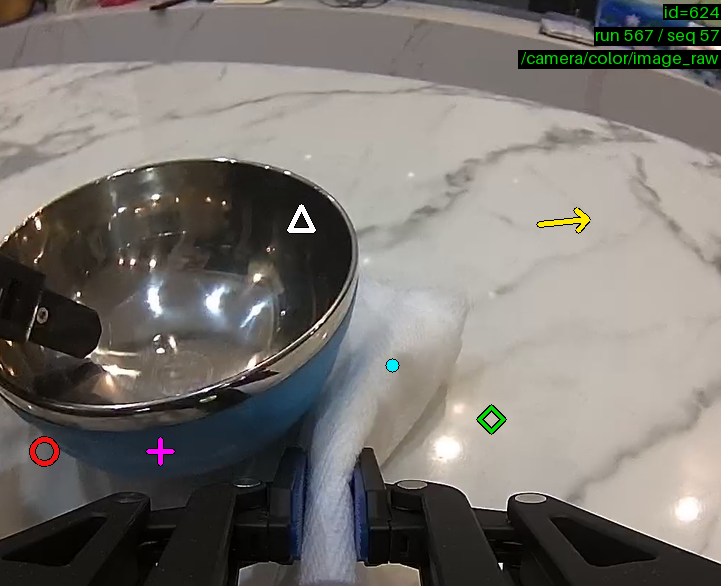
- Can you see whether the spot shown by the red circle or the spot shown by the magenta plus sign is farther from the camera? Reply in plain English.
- The spot shown by the red circle is more distant.
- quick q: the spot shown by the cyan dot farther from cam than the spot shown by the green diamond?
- no
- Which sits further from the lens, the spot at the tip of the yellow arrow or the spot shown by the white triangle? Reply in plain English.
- The spot at the tip of the yellow arrow is further away.
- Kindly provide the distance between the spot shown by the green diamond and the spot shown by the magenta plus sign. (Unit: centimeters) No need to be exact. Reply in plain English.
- Estimated: 13 centimeters.
